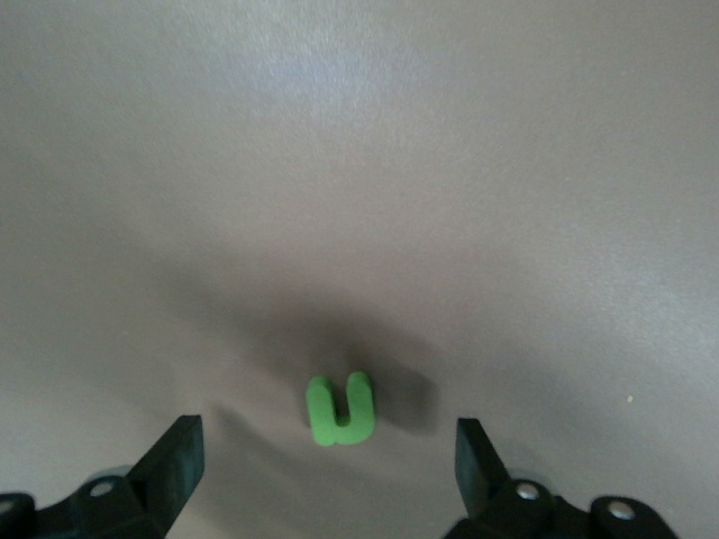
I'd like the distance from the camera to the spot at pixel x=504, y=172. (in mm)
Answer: Somewhere near 146 millimetres.
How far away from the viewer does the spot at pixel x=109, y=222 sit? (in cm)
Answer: Around 15.3 centimetres.
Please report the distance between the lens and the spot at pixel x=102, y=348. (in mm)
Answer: Around 162 millimetres.
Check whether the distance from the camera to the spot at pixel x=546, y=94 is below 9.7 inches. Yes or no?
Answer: Yes
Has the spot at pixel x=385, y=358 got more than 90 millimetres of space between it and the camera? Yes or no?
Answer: Yes
